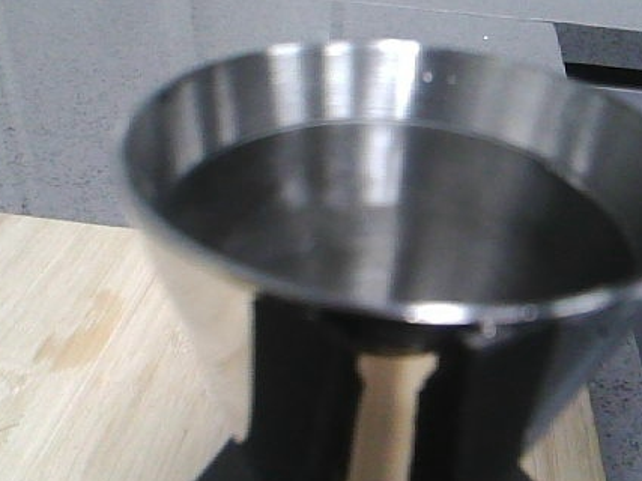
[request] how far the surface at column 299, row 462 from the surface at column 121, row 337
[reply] Roughly 23.1 centimeters in a straight line.
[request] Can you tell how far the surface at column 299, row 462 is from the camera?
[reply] The depth is 7.5 centimeters.
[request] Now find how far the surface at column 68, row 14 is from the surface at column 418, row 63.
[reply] roughly 61.8 centimeters
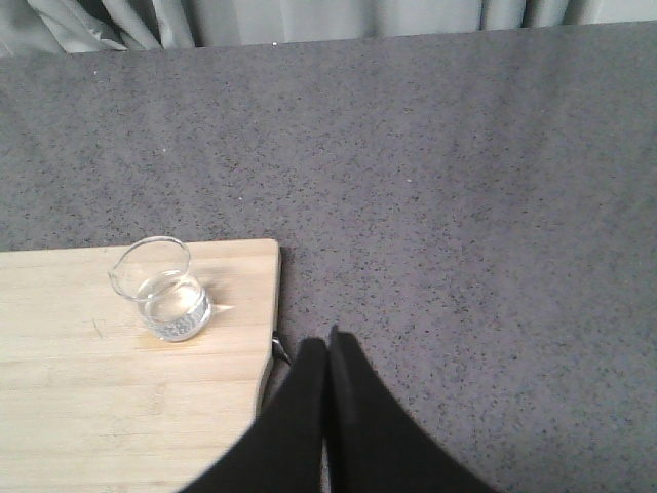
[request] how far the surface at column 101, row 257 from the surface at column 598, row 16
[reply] Roughly 59.5 centimeters in a straight line.
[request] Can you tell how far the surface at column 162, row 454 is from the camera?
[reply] The depth is 29.9 centimeters.
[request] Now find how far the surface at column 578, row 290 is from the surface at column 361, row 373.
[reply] roughly 32.7 centimeters
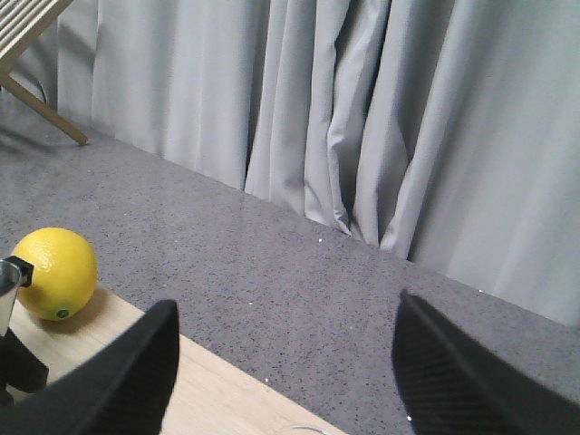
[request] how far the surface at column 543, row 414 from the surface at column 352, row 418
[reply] Roughly 31.7 centimeters in a straight line.
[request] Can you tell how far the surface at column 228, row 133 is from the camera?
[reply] The depth is 71.7 centimeters.
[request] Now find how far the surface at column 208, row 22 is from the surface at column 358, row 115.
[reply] roughly 28.3 centimeters
